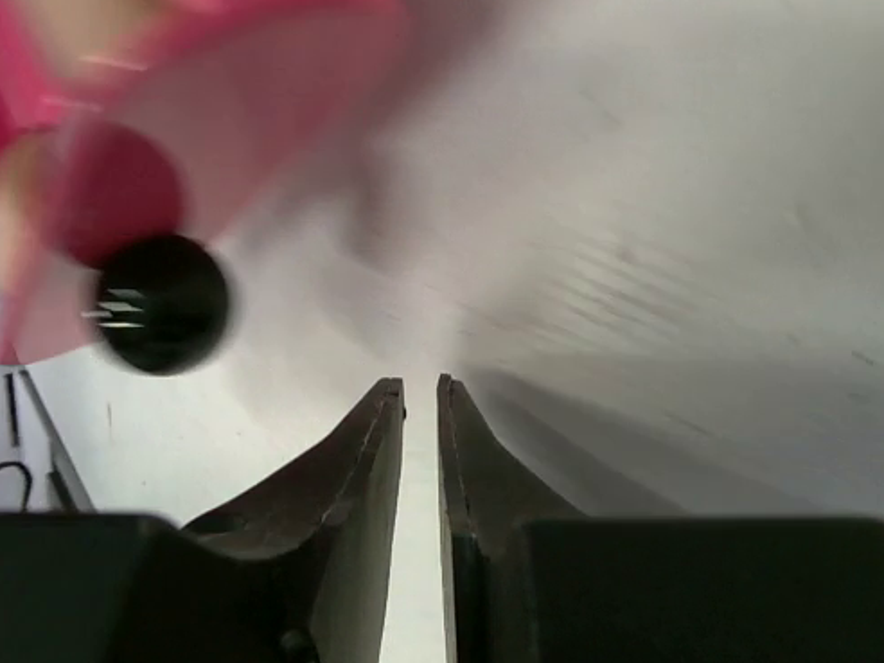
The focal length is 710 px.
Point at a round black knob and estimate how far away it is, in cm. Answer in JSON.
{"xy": [159, 311], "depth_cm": 13.2}
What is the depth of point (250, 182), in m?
0.15
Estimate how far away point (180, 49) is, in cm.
9.7
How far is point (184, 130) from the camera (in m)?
0.12
